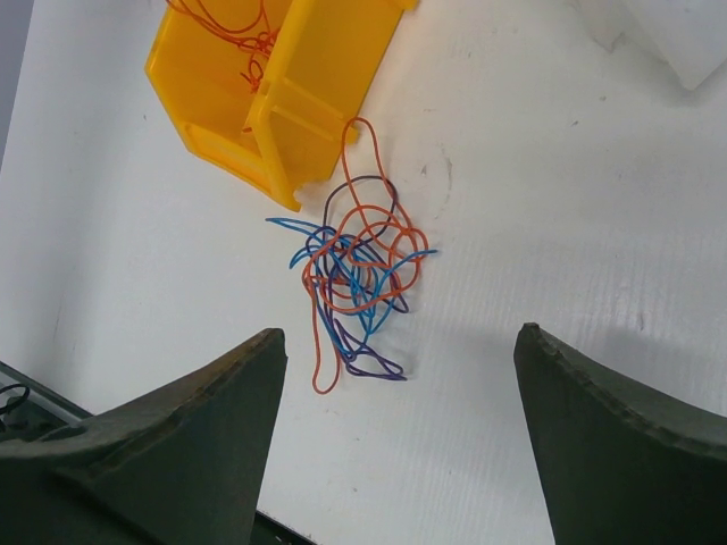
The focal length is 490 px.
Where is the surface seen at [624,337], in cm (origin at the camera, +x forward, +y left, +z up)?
(21.2, -11.8, -3.0)

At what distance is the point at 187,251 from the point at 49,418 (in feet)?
0.784

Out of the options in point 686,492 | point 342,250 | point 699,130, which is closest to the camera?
point 686,492

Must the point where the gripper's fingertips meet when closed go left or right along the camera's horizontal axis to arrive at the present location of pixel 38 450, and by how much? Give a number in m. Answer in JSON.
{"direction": "left", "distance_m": 0.050}

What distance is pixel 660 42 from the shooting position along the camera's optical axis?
17.9 centimetres

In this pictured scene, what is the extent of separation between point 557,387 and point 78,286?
500mm

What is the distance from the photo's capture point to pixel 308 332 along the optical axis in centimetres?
32.1

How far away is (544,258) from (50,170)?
0.541 metres

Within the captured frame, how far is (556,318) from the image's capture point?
231 millimetres

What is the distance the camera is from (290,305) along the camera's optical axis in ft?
1.089

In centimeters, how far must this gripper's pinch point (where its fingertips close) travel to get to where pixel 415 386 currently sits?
13.2

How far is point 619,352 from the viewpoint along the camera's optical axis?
21.3cm

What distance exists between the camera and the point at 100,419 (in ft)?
0.276

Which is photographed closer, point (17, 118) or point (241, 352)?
point (241, 352)

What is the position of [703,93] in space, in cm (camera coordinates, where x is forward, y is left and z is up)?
(20.5, -15.1, 8.0)

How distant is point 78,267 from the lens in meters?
0.498

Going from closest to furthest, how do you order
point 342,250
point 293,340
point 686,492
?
point 686,492 < point 342,250 < point 293,340

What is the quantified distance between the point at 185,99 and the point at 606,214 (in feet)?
0.896

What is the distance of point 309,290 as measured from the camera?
1.040ft

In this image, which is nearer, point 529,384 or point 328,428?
point 529,384

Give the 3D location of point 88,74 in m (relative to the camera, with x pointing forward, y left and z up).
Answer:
(0.535, 0.286, 0.207)

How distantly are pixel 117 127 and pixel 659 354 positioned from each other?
492 mm

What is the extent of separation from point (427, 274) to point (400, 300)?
0.075 feet

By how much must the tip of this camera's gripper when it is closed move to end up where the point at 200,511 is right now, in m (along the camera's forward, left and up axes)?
(-0.059, 0.040, -0.024)

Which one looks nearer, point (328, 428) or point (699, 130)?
point (699, 130)

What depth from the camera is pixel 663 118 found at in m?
0.214

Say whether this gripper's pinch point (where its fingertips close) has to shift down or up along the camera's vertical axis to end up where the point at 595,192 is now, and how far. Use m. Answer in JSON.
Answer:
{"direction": "up", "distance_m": 0.058}
